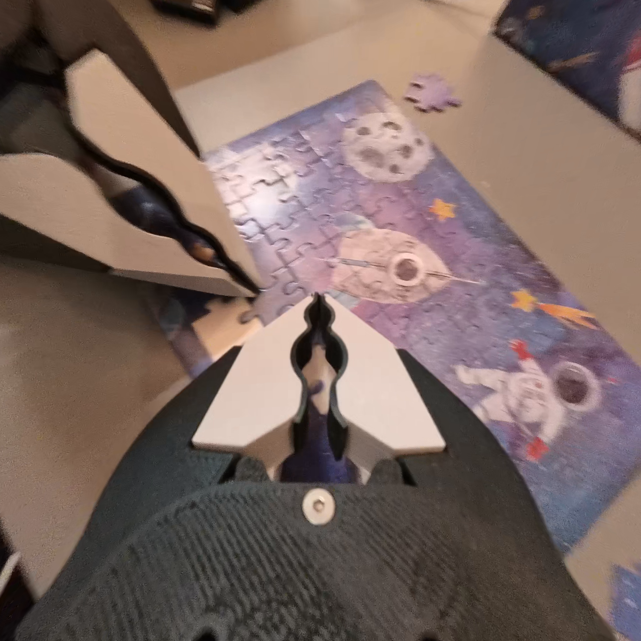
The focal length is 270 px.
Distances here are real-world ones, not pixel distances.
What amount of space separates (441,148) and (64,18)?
0.200 metres

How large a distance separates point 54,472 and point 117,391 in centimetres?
4.3

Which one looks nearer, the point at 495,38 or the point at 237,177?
the point at 237,177

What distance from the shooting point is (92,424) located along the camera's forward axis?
13.2cm

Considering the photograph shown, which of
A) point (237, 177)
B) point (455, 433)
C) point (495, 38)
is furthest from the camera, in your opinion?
point (495, 38)

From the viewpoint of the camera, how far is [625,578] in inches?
5.16

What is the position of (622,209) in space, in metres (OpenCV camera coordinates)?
(0.211, -0.077, 0.188)

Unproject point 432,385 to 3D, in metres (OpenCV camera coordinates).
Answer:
(0.033, 0.019, 0.080)

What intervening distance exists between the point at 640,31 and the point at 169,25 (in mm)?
333

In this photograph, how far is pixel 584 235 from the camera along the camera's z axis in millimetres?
181

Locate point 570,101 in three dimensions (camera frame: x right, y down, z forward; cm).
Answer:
(19.7, -17.2, 21.2)

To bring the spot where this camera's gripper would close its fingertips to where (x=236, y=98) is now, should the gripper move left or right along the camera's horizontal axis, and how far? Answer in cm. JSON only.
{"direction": "left", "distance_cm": 5.9}

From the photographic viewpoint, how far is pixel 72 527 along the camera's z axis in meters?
0.121

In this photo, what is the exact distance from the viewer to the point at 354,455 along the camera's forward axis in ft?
0.241

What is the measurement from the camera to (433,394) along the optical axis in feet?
0.254

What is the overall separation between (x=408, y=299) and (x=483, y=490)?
0.117 metres

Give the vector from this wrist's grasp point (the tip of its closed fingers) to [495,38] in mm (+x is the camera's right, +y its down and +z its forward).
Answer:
(147, -222, 73)

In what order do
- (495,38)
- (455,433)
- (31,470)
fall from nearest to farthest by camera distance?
(455,433) → (31,470) → (495,38)

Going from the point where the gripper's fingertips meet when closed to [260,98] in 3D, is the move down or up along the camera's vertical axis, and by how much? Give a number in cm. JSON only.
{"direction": "up", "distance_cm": 14.5}

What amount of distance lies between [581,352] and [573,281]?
0.046 meters

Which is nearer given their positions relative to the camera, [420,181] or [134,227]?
[134,227]

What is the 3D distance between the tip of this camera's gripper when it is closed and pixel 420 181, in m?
0.109

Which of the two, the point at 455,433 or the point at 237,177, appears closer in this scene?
the point at 455,433

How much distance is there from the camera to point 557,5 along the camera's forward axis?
0.647 ft

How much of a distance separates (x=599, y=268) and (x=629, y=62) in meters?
0.154

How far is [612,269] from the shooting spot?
6.89 inches

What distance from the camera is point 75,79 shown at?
3.41 inches
